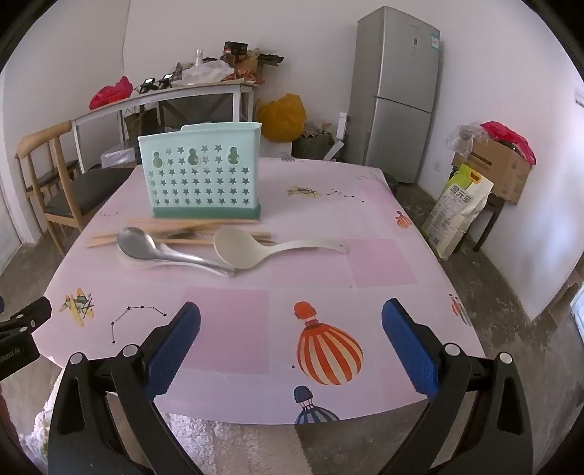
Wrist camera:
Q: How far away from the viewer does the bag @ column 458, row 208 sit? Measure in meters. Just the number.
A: 0.925
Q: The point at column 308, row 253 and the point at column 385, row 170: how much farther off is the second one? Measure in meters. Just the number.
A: 1.487
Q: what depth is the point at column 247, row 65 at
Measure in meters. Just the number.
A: 1.410
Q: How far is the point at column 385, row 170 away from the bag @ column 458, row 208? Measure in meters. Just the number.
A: 0.968
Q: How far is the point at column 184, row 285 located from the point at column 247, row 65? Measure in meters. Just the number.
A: 1.923
